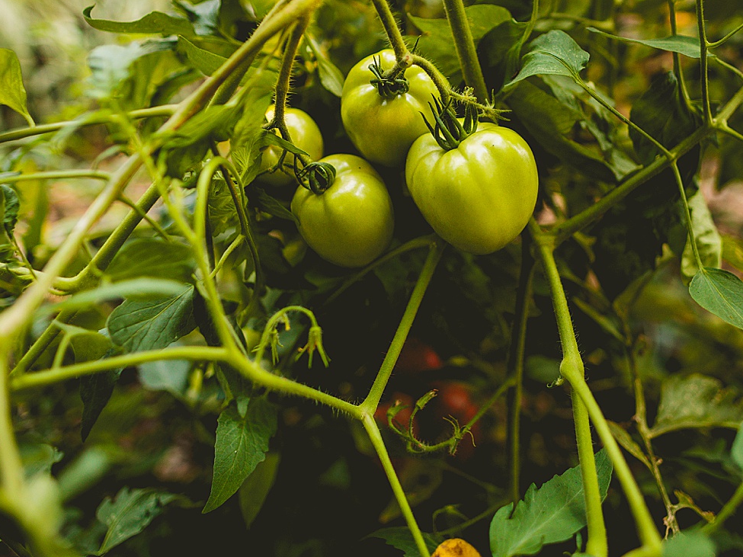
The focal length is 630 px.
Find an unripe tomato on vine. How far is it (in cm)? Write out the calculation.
Location: (472, 181)
Endpoints: (433, 104), (509, 241)
Size in the image = √((509 - 433)² + (241 - 104)²) = 157 px
Physical size ≈ 7.4 cm
Depth = focal length × physical size / size in the image = 630 × 7.4 / 157 = 29.7 cm
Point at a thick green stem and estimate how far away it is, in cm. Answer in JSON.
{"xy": [578, 402], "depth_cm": 27.4}
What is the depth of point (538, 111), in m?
0.352
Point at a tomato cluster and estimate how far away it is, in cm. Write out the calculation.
Location: (430, 155)
Endpoints: (264, 155), (538, 179)
Size in the image = √((538 - 264)² + (179 - 155)²) = 275 px
Physical size ≈ 13.9 cm
Depth = focal length × physical size / size in the image = 630 × 13.9 / 275 = 31.8 cm
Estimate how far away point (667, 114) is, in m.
0.345
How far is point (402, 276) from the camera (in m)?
0.389
